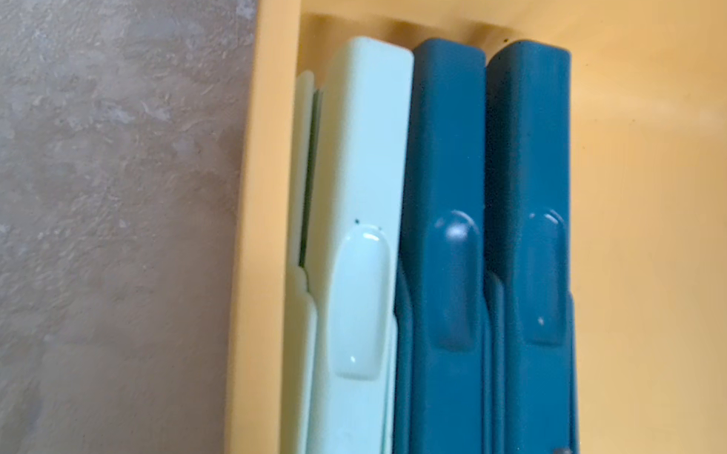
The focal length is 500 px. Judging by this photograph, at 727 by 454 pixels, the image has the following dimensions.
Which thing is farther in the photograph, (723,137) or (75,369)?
(723,137)

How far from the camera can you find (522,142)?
0.158m

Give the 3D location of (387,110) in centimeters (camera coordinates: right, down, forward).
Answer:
(0.5, -2.9, 13.7)

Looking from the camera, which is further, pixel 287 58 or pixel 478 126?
pixel 478 126

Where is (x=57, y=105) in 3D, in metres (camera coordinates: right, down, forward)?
(-0.091, -0.034, 0.133)

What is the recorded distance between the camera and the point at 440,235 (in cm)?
14.4

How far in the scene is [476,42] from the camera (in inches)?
6.91

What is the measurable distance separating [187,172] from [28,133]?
47 mm

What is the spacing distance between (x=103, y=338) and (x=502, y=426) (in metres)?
0.110

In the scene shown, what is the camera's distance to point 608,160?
20.9 centimetres

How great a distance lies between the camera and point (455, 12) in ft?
0.535

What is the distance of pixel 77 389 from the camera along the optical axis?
0.409 ft

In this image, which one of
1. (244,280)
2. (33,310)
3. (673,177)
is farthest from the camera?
(673,177)

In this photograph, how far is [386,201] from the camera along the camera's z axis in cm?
13.3

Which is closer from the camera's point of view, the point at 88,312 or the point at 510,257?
the point at 88,312

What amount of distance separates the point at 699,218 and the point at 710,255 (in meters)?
0.014

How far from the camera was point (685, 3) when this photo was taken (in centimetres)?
17.3

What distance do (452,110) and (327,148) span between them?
0.137ft

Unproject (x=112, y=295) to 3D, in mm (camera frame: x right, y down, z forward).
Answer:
(-73, 19, 132)

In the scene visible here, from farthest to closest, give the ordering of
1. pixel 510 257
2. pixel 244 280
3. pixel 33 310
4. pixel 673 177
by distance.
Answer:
pixel 673 177, pixel 510 257, pixel 33 310, pixel 244 280

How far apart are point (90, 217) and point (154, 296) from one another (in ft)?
0.094

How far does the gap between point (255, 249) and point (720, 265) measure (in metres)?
0.209

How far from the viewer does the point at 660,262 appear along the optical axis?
0.213 meters
